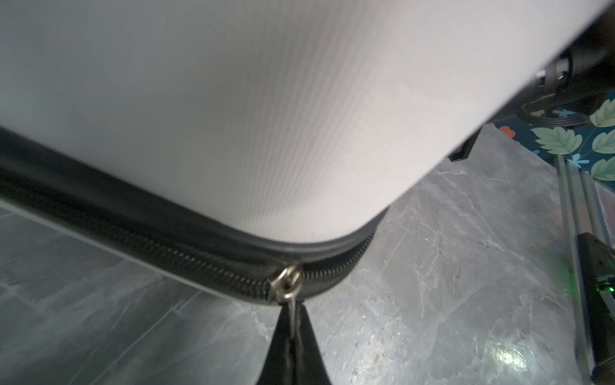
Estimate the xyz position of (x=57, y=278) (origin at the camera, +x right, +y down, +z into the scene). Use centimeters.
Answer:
(-16.1, 5.1, 14.3)

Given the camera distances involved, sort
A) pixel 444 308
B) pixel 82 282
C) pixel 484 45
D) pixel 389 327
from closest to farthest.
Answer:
1. pixel 484 45
2. pixel 82 282
3. pixel 389 327
4. pixel 444 308

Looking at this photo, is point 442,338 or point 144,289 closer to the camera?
point 144,289

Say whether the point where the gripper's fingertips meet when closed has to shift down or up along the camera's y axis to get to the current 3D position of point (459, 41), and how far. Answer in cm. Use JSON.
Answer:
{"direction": "up", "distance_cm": 8.0}

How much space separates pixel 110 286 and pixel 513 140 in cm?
67.0

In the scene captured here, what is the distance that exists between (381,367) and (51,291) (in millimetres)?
237

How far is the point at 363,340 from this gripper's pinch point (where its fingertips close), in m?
0.11

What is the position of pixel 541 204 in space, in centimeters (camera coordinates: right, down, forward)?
(39.2, 1.3, 34.5)

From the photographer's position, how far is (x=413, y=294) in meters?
0.20

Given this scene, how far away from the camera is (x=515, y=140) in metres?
0.45

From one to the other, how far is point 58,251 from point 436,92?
0.23 m

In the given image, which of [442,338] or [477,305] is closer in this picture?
[442,338]

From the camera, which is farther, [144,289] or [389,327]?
[389,327]

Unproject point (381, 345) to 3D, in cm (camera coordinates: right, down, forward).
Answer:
(6.8, 11.4, 17.5)

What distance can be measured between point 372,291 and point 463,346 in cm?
9.3

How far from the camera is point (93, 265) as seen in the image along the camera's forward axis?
0.15 metres

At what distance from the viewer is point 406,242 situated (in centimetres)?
23.5

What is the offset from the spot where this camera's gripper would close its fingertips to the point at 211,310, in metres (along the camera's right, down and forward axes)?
(-0.062, 0.027, 0.062)

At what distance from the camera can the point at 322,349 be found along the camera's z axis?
16.2cm

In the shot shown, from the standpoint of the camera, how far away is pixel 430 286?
21.5 centimetres

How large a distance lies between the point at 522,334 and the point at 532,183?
11.06 inches

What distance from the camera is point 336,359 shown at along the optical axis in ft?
0.53

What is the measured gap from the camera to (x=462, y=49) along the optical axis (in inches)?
1.76

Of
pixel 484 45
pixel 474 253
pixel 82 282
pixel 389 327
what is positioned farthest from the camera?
pixel 474 253

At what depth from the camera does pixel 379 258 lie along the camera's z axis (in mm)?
216

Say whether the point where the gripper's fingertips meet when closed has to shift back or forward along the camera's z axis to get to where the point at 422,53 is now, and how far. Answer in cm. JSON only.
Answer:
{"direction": "back", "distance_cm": 5.0}

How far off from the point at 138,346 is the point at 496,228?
1.310 ft
